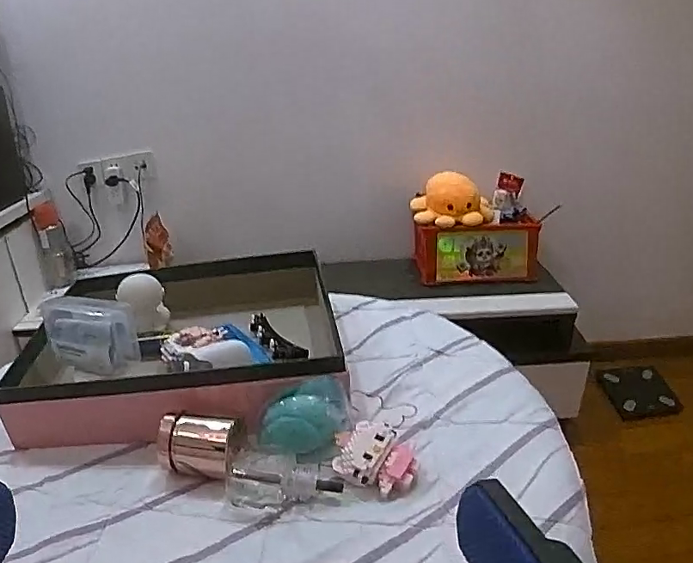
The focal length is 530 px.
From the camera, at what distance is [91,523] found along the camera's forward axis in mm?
291

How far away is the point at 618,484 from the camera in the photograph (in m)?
1.185

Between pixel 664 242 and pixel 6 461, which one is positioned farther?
pixel 664 242

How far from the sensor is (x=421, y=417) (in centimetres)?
39.2

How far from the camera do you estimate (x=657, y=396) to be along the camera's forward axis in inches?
58.36

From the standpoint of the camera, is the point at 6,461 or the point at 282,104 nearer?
the point at 6,461

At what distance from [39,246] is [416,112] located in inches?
45.76

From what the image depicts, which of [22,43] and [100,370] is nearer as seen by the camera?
[100,370]

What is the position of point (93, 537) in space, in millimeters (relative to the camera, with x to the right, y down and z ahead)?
(-155, 162, 279)

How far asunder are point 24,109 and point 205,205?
66.1 centimetres

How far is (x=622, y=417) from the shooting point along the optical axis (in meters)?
1.425

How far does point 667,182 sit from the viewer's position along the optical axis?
150.7cm

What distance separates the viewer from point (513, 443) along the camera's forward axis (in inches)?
14.00

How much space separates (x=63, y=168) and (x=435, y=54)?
3.765 feet

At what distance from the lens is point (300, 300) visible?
583 millimetres

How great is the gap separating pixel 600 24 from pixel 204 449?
1.605m

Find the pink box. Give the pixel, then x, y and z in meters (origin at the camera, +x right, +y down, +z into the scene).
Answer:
(114, 420), at (-0.173, 0.105, 0.362)

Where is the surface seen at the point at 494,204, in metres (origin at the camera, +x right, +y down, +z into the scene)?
(0.425, -0.221, 1.457)
